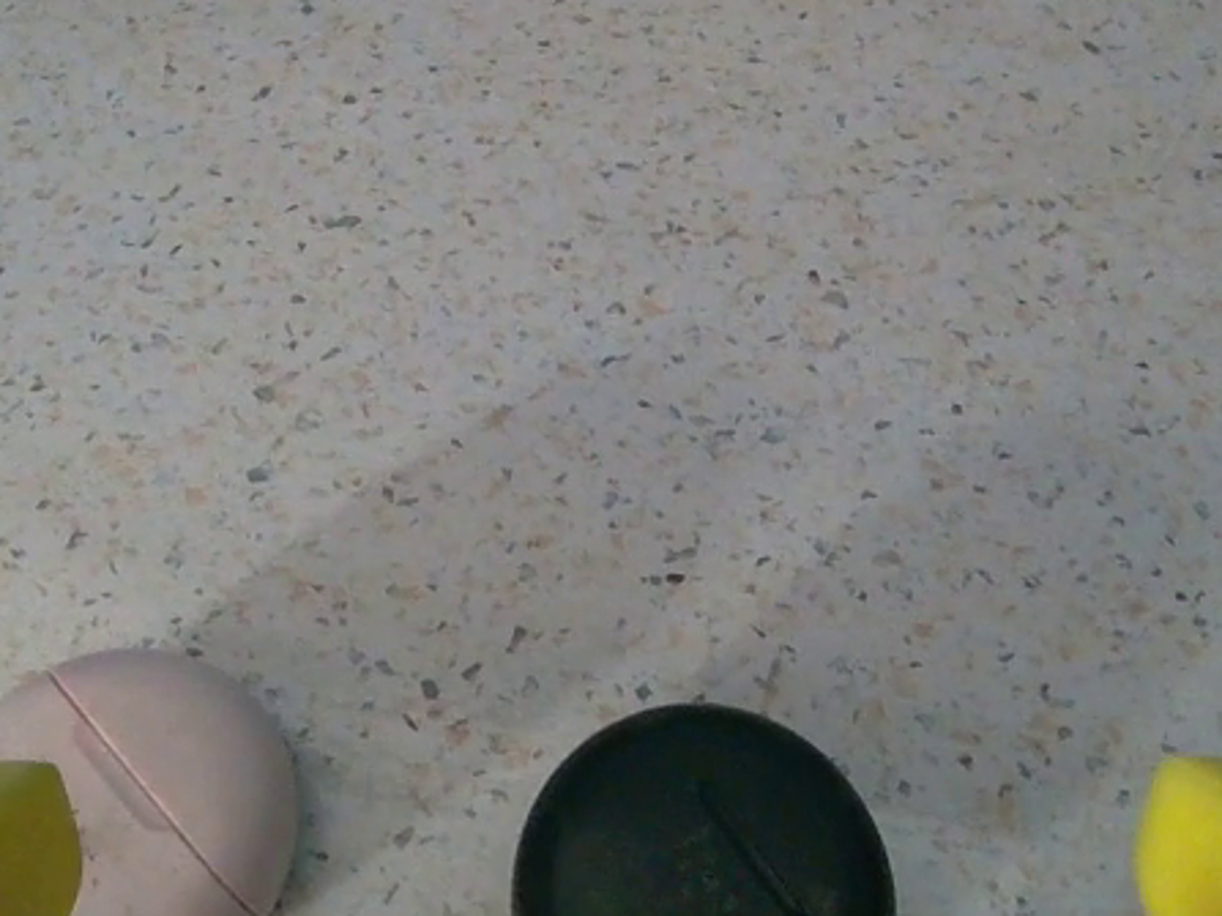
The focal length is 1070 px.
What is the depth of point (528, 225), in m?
0.221
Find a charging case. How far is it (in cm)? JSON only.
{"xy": [159, 802], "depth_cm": 13.6}
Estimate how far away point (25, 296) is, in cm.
21.0
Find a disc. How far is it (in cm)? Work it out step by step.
Position in the image: (706, 879)
Endpoints: (512, 884), (892, 884)
Span in pixels = 892 - 512 = 380 px
True span ≈ 4.9 cm
Distance from the camera = focal length * true span / span in pixels = 1070 * 4.9 / 380 = 13.8 cm
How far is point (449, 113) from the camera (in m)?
0.241
